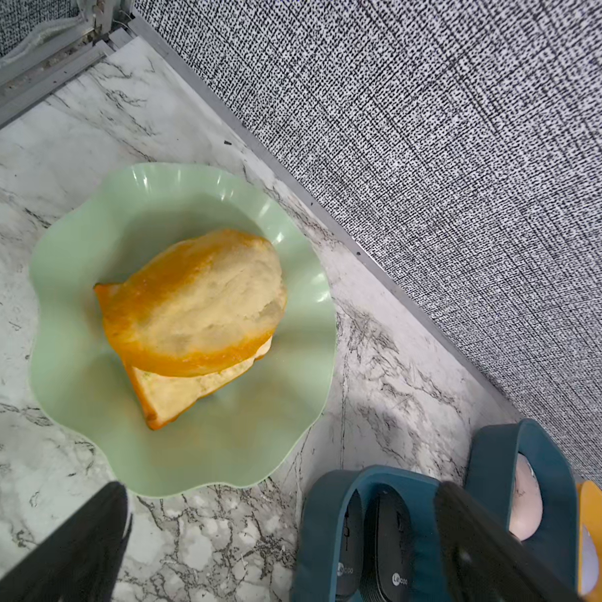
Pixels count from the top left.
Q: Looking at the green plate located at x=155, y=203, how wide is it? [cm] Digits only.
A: 21.7
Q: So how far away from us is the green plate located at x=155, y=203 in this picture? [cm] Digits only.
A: 25.4
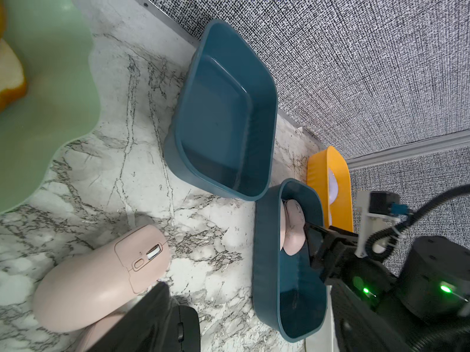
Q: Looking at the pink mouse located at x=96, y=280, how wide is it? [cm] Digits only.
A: 5.3
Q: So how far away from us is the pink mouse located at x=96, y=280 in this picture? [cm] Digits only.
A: 16.9
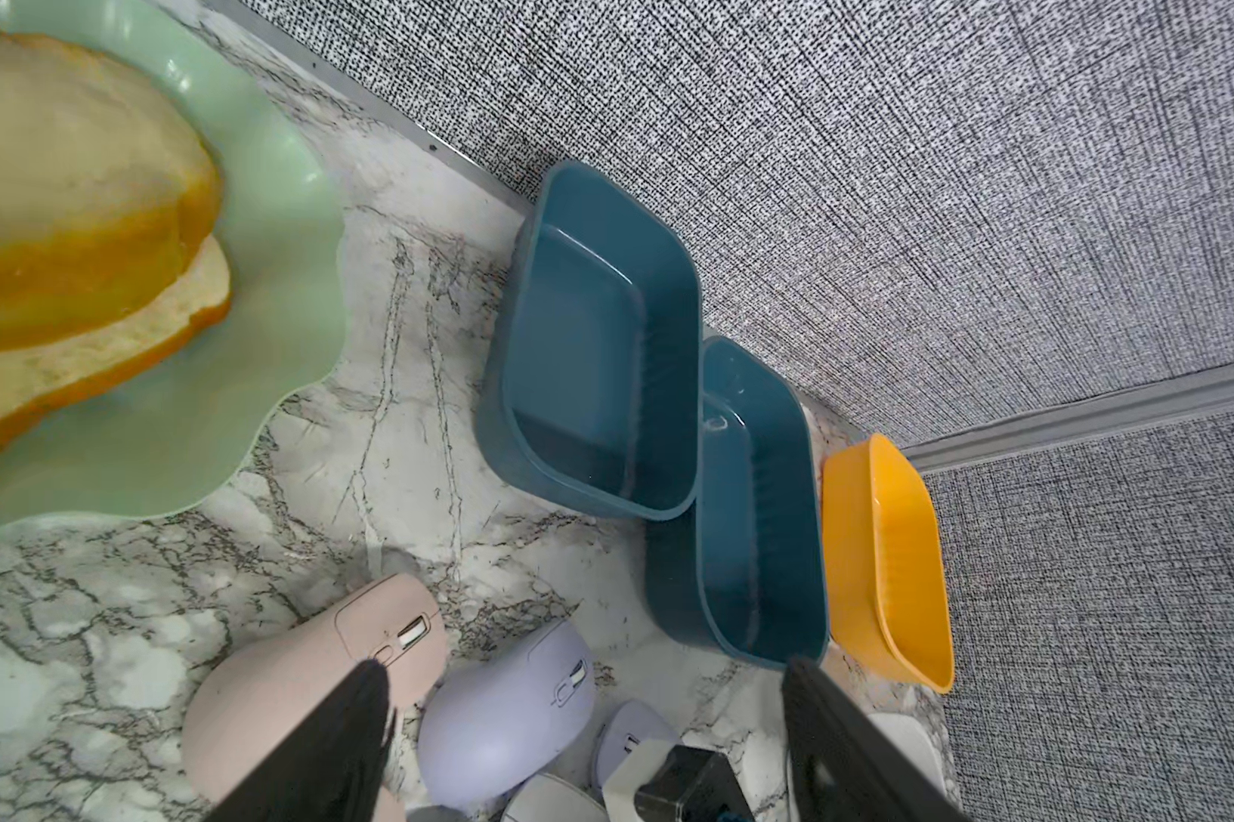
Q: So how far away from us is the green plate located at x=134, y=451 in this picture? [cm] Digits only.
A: 20.5
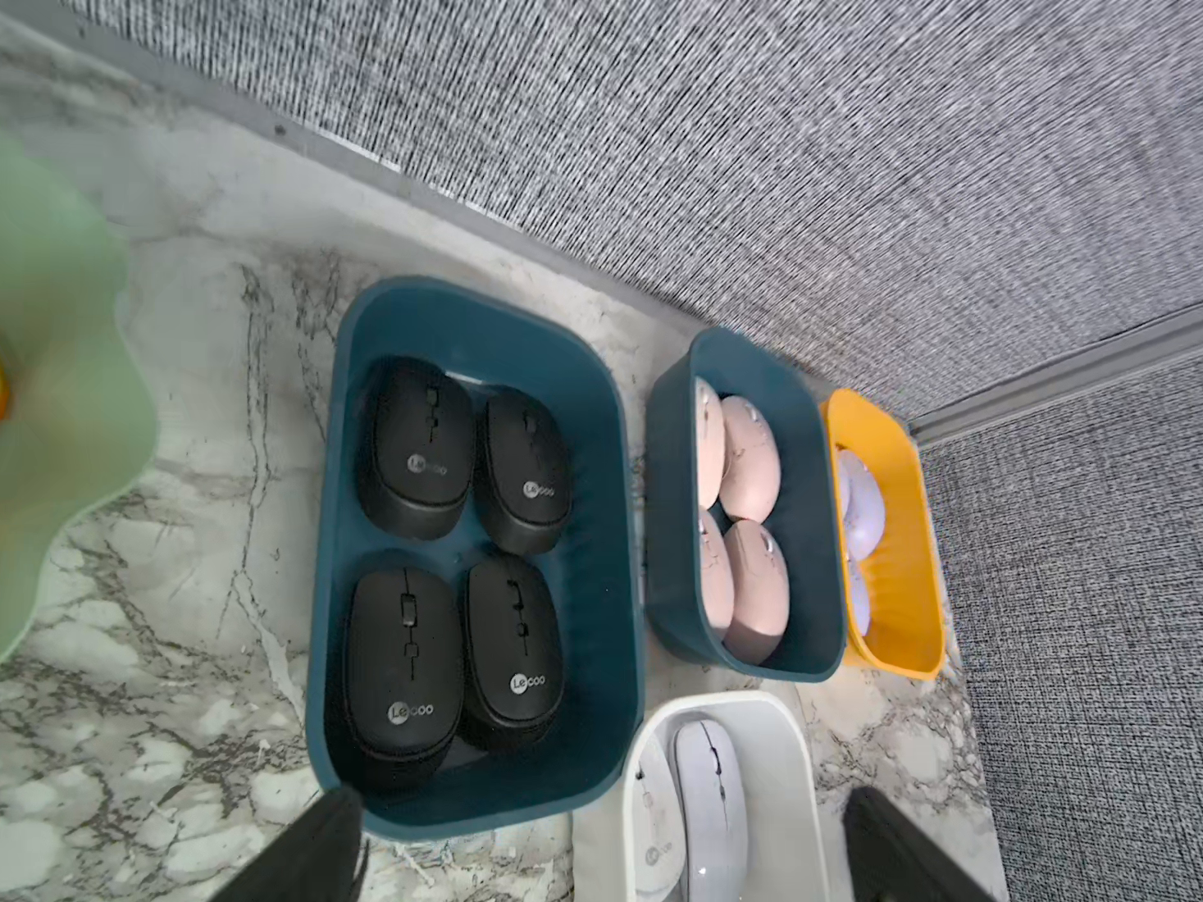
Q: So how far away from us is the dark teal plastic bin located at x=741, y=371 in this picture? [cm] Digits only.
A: 45.4
